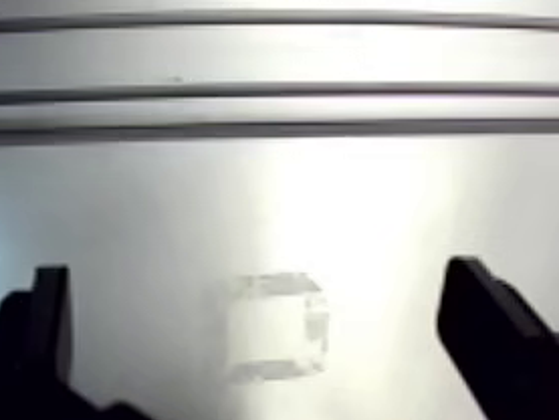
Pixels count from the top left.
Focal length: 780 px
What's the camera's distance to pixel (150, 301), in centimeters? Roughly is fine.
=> about 57cm
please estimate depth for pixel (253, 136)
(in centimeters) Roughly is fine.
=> about 53cm
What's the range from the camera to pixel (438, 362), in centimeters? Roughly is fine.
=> about 64cm
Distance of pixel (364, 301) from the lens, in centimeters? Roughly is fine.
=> about 60cm
